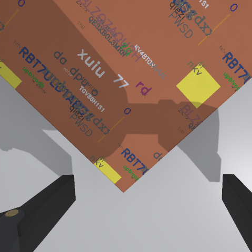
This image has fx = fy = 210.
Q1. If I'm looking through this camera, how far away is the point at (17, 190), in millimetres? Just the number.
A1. 176

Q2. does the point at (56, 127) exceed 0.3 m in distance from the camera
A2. No.

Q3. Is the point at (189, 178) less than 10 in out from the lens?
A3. Yes.

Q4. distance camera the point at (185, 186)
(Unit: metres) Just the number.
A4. 0.150

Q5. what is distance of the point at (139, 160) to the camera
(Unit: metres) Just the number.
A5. 0.124

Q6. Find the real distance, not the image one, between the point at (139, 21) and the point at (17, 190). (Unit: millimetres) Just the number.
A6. 149

